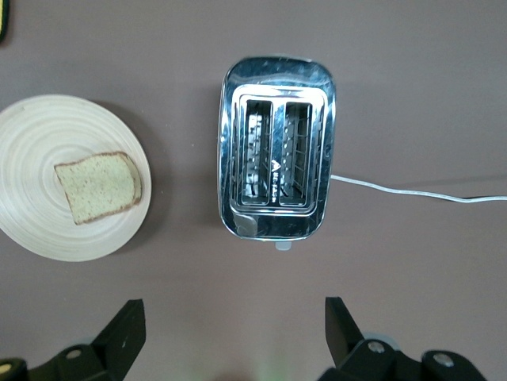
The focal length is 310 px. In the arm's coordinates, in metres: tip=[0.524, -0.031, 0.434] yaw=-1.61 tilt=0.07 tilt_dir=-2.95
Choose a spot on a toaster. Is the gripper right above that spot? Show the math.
Toaster: at (277, 102)
Where the gripper would land: (242, 200)
Error right in the picture ≈ 0.048 m
Error up in the picture ≈ 0.129 m
Picture right, in the arm's axes = (cos(yaw), sin(yaw)) = (cos(-1.61), sin(-1.61)) = (-0.039, -0.999)
Picture up, in the arm's axes = (-sin(yaw), cos(yaw)) = (0.999, -0.039)
Move = error right × picture right + error up × picture up = 0.048 × (-0.039, -0.999) + 0.129 × (0.999, -0.039) = (0.127, -0.053) m
New position = tip + move = (0.524, -0.031) + (0.127, -0.053) = (0.651, -0.084) m
Distance to move = √(0.127² + (-0.053)²) = 0.138 m
Lined up (within 0.02 m)? 0.138 ≥ 0.02, so no
